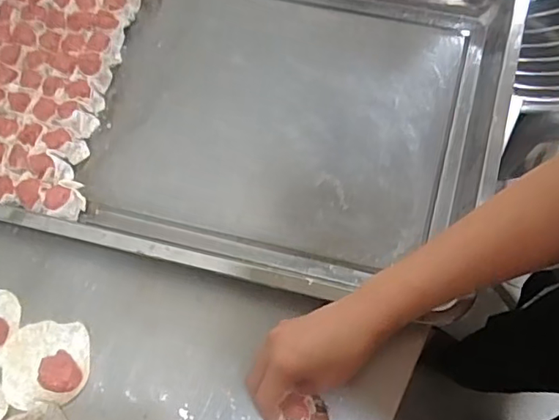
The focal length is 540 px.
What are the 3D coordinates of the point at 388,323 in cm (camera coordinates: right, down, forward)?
(8.3, 8.7, 39.8)

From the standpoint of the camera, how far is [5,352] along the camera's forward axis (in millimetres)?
518

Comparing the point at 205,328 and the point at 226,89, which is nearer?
the point at 205,328

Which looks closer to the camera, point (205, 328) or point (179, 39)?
point (205, 328)

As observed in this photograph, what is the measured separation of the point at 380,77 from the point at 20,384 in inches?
18.79

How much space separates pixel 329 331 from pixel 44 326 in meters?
0.29

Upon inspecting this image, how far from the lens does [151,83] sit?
62.5 cm

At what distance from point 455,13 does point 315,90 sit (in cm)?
17.6

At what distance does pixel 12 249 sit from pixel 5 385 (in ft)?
0.46

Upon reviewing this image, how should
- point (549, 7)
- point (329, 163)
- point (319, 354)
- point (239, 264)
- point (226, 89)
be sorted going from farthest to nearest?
point (549, 7)
point (226, 89)
point (329, 163)
point (239, 264)
point (319, 354)

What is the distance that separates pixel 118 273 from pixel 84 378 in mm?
103

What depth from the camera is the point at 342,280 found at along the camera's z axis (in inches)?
20.25

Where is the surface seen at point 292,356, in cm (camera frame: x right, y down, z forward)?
(1.0, 11.1, 39.5)

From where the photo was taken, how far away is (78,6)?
631 mm

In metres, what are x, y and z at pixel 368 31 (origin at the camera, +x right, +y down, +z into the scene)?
(0.101, -0.198, 0.620)

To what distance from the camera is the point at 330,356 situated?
0.40 meters

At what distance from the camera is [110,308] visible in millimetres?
524

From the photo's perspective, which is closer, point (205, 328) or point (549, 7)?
point (205, 328)

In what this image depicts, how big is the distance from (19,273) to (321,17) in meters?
0.43

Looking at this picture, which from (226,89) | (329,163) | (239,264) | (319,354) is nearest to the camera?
(319,354)

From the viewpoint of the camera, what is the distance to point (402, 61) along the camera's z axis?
0.60 metres

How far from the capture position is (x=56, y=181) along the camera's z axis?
0.56 metres

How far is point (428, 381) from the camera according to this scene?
1138mm
